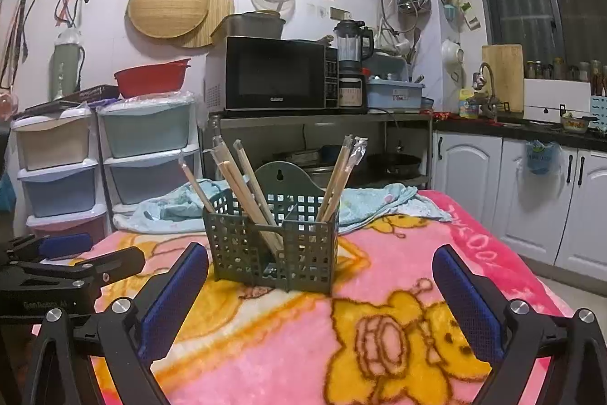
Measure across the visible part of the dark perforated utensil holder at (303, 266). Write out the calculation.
Actual span ≈ 17.6 cm
Edge pixels: (264, 286), (277, 161)
Apparent span = √((277 − 264)² + (286 − 161)²) = 126 px
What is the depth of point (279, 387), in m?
0.193
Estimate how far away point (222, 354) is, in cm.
22.8
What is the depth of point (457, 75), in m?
1.757
